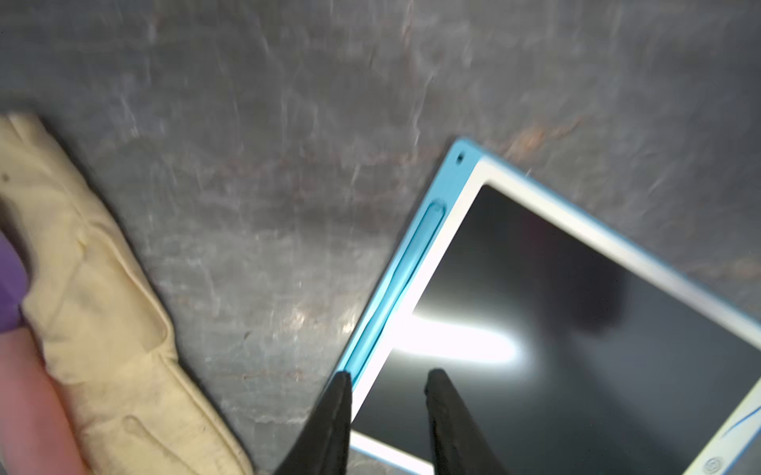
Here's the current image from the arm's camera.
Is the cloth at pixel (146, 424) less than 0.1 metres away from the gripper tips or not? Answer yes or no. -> no
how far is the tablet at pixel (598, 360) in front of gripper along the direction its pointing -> 56 millimetres
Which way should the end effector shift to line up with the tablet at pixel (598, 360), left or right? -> right
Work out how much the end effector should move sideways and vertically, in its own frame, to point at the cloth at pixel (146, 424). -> 141 millimetres left, 80 millimetres down
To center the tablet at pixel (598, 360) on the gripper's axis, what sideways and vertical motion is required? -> 140 millimetres right, 58 millimetres down
